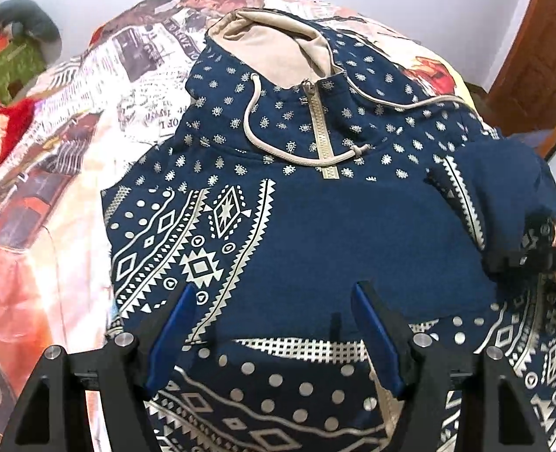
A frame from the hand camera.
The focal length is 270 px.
Operator: How far away from the viewer does the spot at (203, 298) sit?
Options: 99 millimeters | 379 millimeters | 193 millimeters | 50 millimeters
Robot: 193 millimeters
Operator: Guess how far the spot at (462, 327) is from the lens.
Options: 150 millimeters | 82 millimeters
Robot: 150 millimeters
Operator: Find the difference in distance from the camera, the spot at (238, 63) versus the spot at (134, 262).
Options: 45 millimeters | 64 millimeters
Robot: 64 millimeters
Operator: Give me the direct distance from the spot at (294, 207) to the spot at (310, 330).
Options: 103 millimeters | 376 millimeters | 197 millimeters
Robot: 103 millimeters
Operator: If I drew a straight line from the spot at (203, 298) to the spot at (175, 219), how long would it be?
Options: 147 millimeters | 262 millimeters | 46 millimeters | 83 millimeters
Robot: 83 millimeters
